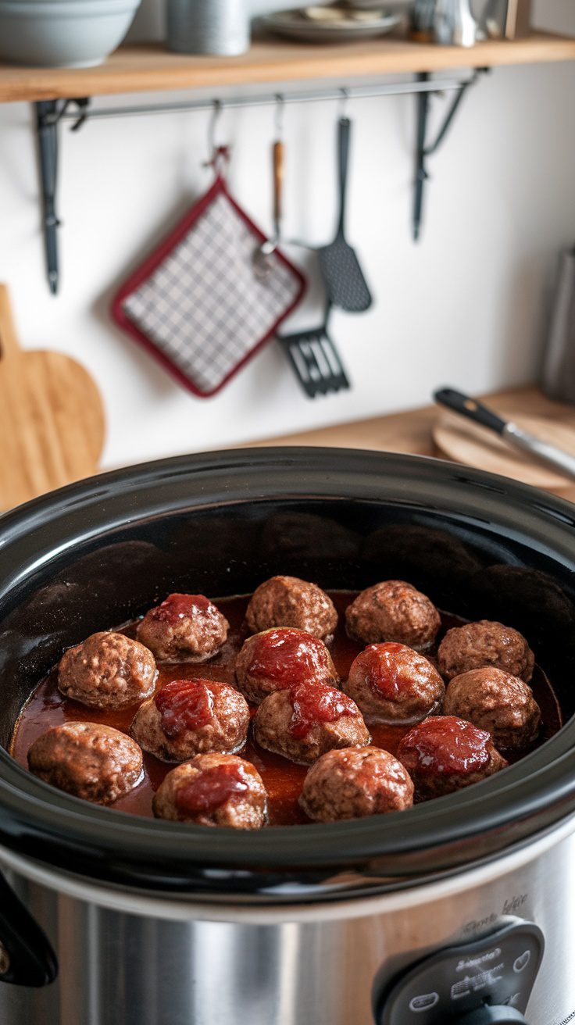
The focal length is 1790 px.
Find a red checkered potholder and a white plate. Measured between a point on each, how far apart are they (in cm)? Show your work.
Red checkered potholder: pixel (208, 294), depth ~ 287.2 cm
White plate: pixel (326, 28), depth ~ 266.3 cm
Difference across the image ~ 41.4 cm
Depth difference = 287.2 - 266.3 = 20.9 cm
Straight-line distance = sqrt(difference across the image**2 + depth difference**2) = sqrt(41.4**2 + 20.9**2) = 46.4 cm
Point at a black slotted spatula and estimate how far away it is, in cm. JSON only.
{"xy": [341, 250], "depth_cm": 297.1}
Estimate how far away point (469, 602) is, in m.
2.159
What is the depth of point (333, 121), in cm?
291.3
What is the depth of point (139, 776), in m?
1.883
